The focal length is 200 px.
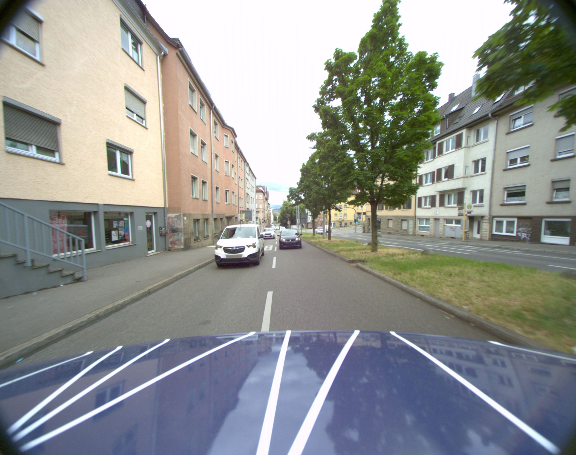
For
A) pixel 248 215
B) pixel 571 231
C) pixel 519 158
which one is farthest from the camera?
pixel 248 215

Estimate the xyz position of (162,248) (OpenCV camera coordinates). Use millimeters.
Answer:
(-7209, 1089, 11529)

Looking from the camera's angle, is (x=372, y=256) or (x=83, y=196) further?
(x=372, y=256)

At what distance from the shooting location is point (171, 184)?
38.5 ft

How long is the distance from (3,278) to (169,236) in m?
7.85

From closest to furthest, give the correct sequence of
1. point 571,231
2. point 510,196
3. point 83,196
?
point 83,196, point 571,231, point 510,196

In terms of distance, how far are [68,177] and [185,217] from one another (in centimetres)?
591

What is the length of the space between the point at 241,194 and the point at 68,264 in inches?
1034

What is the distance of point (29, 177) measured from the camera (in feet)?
18.4

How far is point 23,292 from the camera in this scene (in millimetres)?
4527

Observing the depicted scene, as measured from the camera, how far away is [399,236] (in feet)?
97.2

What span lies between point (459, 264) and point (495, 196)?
663 inches

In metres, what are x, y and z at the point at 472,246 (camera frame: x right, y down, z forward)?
(14.94, 1.35, 16.47)

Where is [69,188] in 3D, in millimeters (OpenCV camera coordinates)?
(-7203, -1355, 6624)

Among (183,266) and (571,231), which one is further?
(571,231)

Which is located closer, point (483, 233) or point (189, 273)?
point (189, 273)

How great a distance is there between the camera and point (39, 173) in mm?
5848

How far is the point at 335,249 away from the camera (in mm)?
12927

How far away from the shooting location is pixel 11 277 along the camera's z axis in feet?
14.2

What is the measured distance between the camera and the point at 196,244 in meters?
13.9

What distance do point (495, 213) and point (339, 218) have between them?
59818 mm

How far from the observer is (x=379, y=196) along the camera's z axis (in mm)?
9090

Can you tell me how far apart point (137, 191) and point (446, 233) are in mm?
28833
